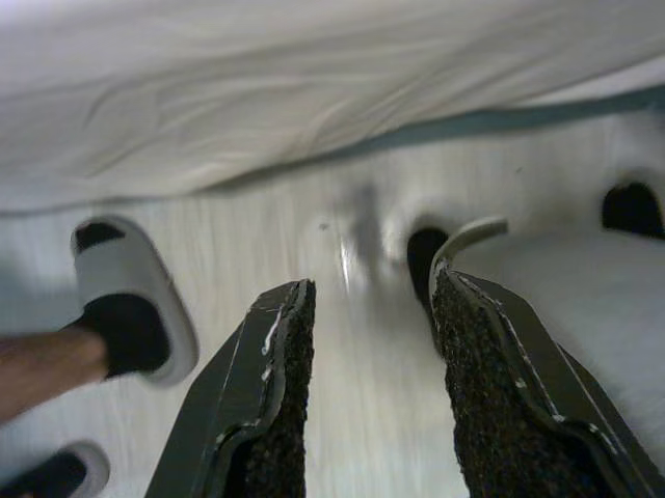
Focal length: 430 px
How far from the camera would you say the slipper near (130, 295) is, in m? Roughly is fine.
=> 0.57 metres from the camera.
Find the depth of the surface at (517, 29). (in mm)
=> The depth is 220 millimetres.
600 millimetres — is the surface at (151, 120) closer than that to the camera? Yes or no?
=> Yes.
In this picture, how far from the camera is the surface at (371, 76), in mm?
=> Maybe 249 millimetres.
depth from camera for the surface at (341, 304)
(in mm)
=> Close to 601 millimetres.
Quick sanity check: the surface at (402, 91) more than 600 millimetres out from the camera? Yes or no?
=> No.
